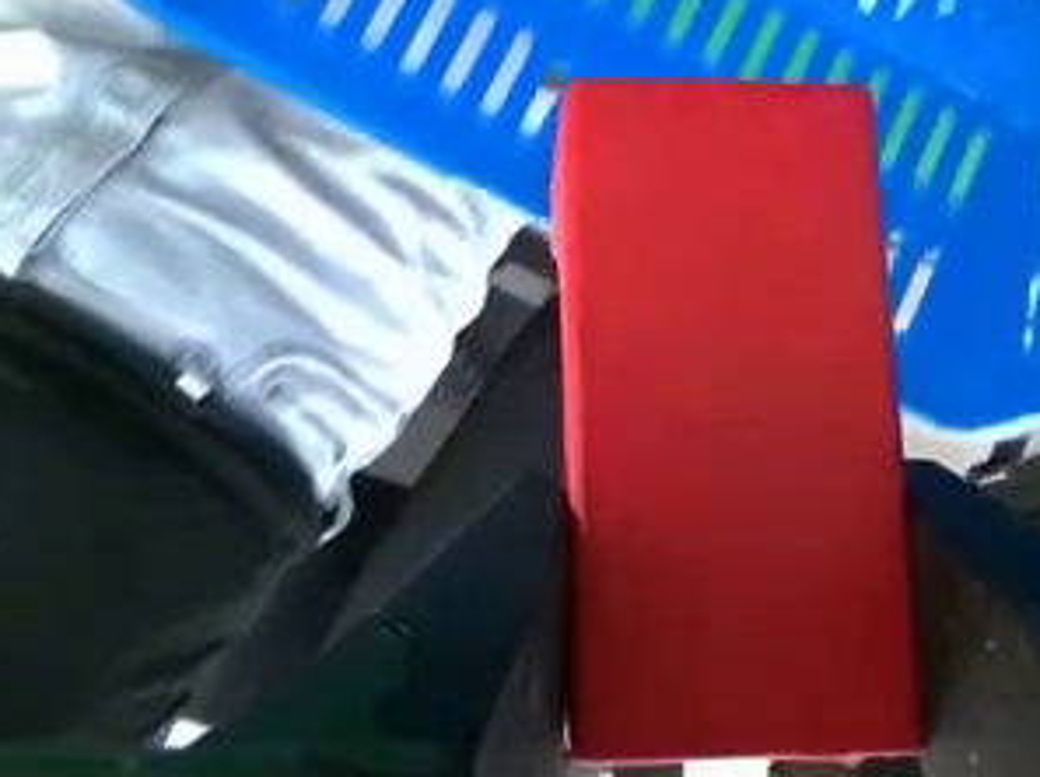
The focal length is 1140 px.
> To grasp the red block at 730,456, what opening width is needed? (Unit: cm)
2.8 cm
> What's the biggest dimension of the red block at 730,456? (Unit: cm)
5.7 cm
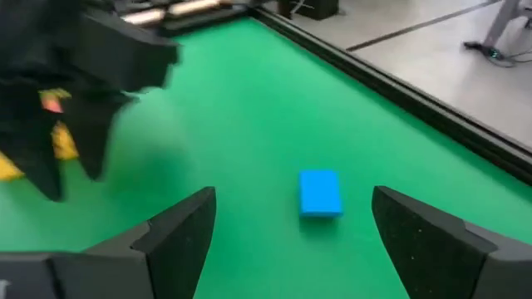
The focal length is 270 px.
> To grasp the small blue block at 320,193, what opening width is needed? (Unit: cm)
3.0 cm
